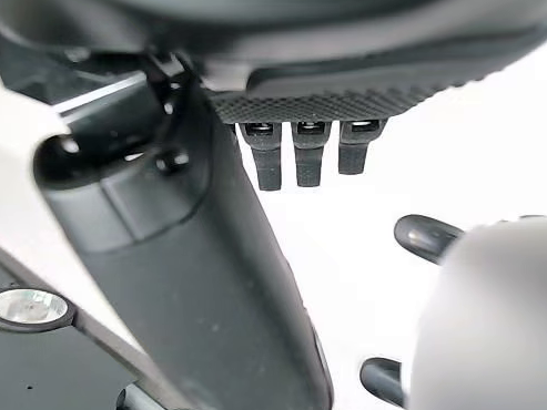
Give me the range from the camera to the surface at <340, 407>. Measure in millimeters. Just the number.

564

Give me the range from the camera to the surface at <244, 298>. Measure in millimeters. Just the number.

68

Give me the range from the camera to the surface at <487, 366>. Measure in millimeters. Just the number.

103

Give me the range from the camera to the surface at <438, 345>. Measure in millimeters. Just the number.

116

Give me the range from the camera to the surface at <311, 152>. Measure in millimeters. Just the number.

153

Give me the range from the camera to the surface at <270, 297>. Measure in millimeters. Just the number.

72

